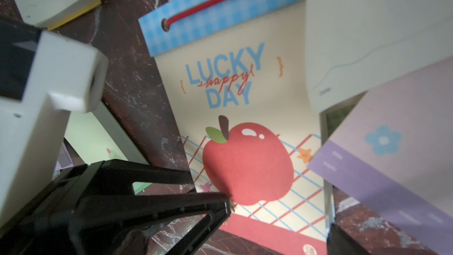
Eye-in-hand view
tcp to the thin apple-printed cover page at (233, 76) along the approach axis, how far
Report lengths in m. 0.04 m
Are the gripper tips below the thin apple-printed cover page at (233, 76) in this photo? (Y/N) Y
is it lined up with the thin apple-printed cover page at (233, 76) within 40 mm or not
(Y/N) N
